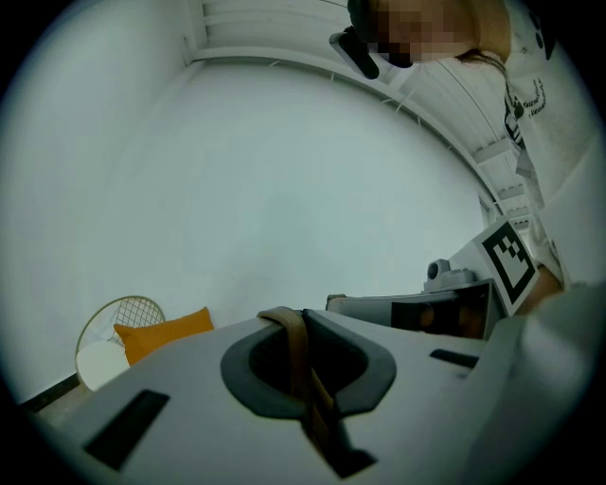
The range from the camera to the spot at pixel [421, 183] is 108 cm.
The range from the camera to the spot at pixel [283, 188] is 78 cm.
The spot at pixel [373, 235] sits 87 cm from the camera.
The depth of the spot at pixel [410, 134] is 117 cm.
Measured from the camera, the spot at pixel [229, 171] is 72 cm away.
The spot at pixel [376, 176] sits 95 cm from the camera.
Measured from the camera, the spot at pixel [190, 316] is 48 cm away.
